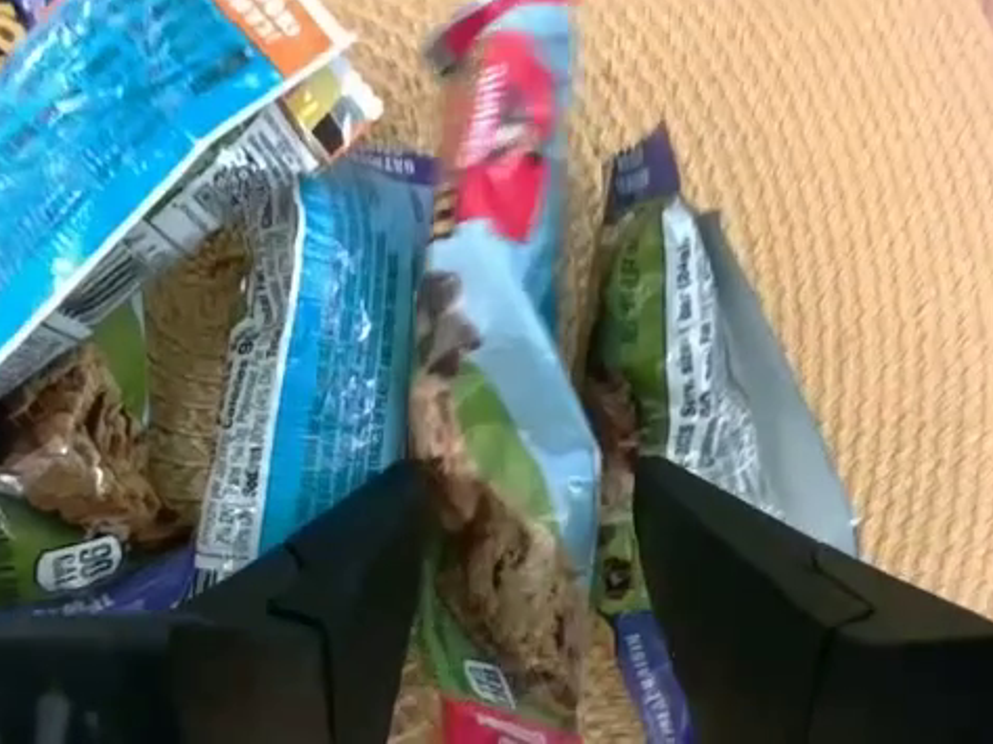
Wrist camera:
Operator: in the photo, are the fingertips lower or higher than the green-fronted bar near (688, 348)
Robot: lower
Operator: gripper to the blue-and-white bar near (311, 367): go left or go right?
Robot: left
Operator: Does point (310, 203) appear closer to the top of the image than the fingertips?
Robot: yes
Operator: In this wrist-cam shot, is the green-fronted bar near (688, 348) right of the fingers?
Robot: yes
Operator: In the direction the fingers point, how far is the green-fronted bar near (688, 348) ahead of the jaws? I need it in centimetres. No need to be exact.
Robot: 1 cm
